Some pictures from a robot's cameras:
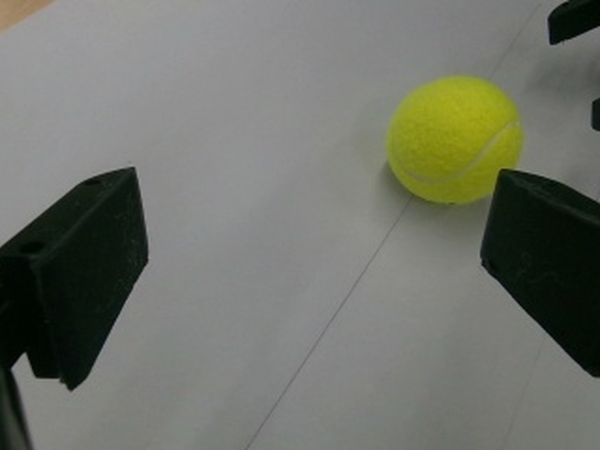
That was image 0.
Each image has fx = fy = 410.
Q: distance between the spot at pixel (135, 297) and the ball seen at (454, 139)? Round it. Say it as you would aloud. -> Seventeen centimetres.
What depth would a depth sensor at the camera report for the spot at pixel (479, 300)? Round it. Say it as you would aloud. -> Twenty-one centimetres.
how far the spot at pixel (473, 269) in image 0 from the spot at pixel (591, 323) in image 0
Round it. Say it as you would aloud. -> Sixteen centimetres.
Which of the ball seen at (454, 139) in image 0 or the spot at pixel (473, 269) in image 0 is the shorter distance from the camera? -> The ball seen at (454, 139) in image 0.
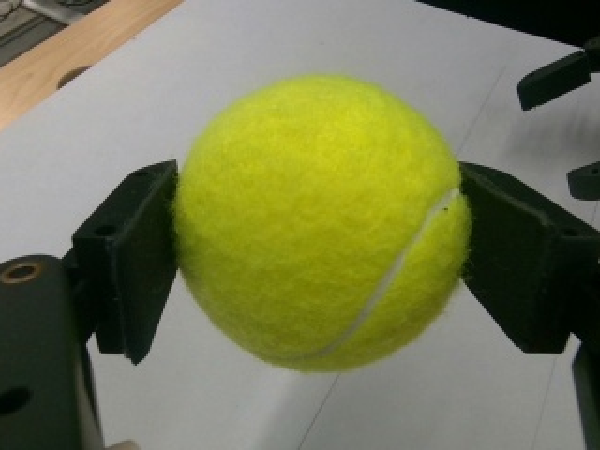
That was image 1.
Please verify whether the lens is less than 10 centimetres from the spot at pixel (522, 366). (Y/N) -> N.
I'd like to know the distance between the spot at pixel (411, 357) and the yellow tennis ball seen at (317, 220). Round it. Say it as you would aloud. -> Sixteen centimetres.
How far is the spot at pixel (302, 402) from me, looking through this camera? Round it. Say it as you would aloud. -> Twenty centimetres.
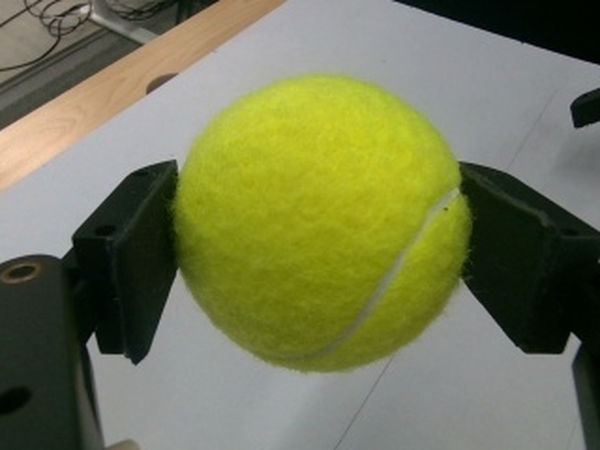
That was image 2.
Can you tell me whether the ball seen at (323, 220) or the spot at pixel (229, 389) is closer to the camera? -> The ball seen at (323, 220).
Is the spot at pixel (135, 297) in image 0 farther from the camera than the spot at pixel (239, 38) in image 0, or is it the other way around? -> The spot at pixel (239, 38) in image 0.
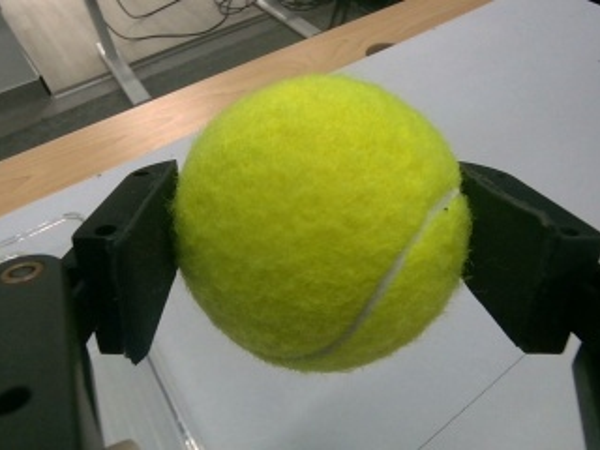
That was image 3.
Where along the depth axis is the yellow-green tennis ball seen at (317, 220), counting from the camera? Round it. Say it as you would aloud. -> Eight centimetres.
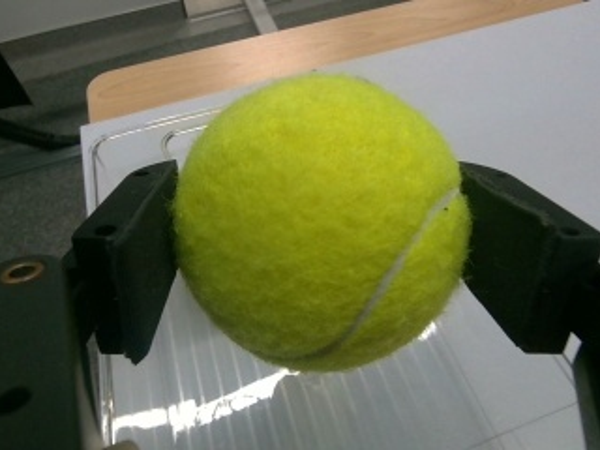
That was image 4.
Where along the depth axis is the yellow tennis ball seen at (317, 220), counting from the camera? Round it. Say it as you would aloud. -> Eight centimetres.
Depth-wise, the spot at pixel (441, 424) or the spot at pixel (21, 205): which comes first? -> The spot at pixel (441, 424).
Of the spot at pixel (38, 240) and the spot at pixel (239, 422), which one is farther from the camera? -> The spot at pixel (38, 240).
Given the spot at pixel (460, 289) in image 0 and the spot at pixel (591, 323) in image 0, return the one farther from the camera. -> The spot at pixel (460, 289) in image 0.
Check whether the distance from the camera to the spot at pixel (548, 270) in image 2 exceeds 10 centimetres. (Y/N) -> N.
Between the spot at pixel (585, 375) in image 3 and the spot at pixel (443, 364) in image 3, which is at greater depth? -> The spot at pixel (443, 364) in image 3.
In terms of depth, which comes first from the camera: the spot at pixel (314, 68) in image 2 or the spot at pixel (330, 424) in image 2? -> The spot at pixel (330, 424) in image 2.
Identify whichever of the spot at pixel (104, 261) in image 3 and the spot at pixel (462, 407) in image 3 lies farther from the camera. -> The spot at pixel (462, 407) in image 3.
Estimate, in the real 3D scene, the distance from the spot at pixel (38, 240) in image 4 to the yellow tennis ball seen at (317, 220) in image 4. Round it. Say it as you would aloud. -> One hundred twenty centimetres.
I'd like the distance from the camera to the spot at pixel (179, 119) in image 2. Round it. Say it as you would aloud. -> Thirty-five centimetres.
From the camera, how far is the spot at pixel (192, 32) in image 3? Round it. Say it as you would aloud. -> One hundred eighty-five centimetres.
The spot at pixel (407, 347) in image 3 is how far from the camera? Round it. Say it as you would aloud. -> Twenty-five centimetres.
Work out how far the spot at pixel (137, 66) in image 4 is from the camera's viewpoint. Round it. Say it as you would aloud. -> Forty-one centimetres.
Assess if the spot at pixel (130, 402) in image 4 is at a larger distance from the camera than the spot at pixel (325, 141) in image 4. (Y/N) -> Y.
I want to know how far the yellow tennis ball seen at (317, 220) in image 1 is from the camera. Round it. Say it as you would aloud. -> Eight centimetres.
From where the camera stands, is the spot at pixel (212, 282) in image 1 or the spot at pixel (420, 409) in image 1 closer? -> The spot at pixel (212, 282) in image 1.
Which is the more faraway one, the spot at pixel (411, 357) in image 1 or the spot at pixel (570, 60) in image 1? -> The spot at pixel (570, 60) in image 1.
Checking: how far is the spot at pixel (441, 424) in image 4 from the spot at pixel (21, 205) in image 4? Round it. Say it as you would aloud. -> One hundred twenty-six centimetres.
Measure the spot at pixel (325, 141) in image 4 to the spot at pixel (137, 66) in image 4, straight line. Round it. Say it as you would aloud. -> Thirty-nine centimetres.
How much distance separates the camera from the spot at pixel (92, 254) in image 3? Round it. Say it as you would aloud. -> Seven centimetres.
